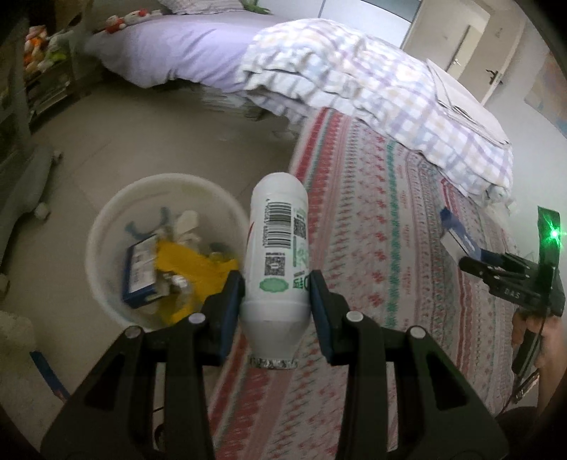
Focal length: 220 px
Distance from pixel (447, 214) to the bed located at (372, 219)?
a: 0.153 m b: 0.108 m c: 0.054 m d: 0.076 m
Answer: b: 0.108 m
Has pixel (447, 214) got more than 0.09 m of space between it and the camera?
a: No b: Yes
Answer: b: Yes
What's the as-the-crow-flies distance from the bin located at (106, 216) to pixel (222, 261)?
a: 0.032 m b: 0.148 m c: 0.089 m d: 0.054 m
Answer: b: 0.148 m
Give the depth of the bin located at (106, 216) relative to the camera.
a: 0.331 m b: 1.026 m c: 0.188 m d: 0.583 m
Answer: c: 0.188 m
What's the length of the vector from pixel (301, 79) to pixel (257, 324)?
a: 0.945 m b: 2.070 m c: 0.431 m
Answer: c: 0.431 m
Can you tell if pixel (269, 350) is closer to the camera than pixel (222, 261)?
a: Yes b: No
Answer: a: Yes
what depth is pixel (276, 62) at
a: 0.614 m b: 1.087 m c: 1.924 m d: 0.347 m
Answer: d: 0.347 m
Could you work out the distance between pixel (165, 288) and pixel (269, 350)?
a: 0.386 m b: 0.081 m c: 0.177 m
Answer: c: 0.177 m
